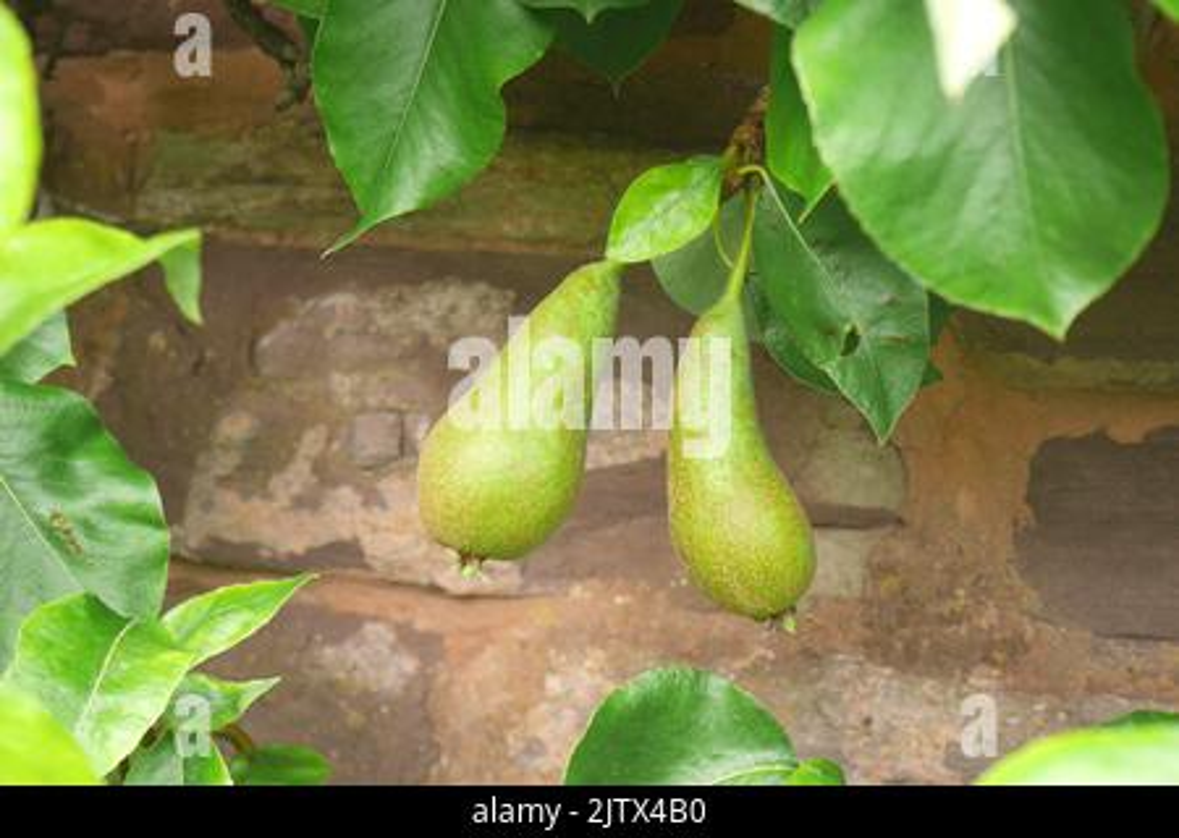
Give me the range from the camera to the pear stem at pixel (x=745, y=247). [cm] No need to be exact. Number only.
78
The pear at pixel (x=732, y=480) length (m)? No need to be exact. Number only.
0.09
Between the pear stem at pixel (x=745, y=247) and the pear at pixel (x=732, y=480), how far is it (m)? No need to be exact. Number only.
0.08
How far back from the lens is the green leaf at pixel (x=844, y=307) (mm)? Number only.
761
